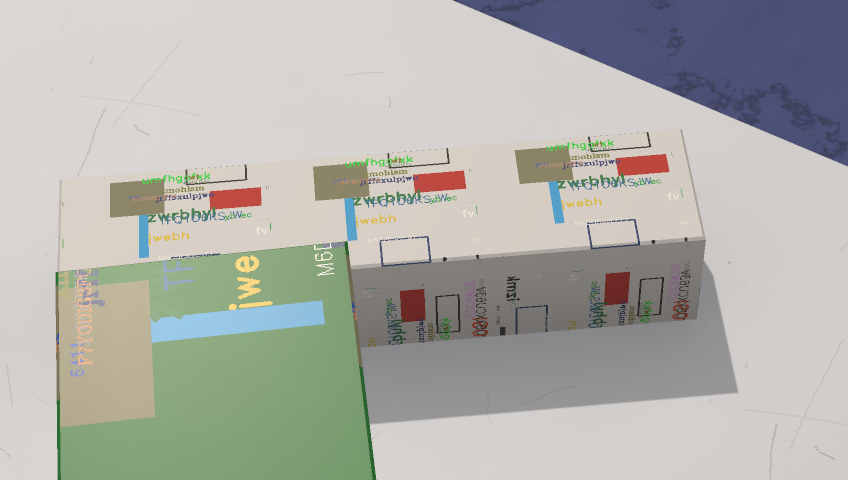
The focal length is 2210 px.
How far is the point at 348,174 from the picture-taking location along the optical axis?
681mm

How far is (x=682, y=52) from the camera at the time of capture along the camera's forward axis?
206.1 centimetres

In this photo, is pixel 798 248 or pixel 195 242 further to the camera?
pixel 798 248

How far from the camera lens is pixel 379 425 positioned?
2.199 feet

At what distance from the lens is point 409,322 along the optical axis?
2.232 feet

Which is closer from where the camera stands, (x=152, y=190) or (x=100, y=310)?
(x=100, y=310)

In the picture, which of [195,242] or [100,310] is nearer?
[100,310]

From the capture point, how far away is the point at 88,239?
0.667 meters

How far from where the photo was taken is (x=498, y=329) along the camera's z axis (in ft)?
2.254

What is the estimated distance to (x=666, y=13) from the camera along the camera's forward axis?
209.5cm

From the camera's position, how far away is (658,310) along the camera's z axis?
68.7cm

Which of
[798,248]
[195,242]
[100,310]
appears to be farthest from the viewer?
[798,248]

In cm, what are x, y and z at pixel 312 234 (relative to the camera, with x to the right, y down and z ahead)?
(-3.4, -0.2, 66.6)

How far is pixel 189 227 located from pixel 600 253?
0.408ft

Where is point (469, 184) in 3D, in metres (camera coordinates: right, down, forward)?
(0.014, -0.017, 0.677)

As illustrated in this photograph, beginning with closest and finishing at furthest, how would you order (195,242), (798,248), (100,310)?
(100,310) < (195,242) < (798,248)

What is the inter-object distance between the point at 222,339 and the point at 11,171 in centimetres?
27.3

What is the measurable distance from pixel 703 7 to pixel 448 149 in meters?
1.448

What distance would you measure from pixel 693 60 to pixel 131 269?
1.596 metres

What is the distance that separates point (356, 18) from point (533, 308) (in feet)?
0.502

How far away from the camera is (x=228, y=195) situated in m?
0.677

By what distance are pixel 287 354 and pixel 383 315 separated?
19.4cm

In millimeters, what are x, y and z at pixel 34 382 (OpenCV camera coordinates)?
(-121, 44, 684)
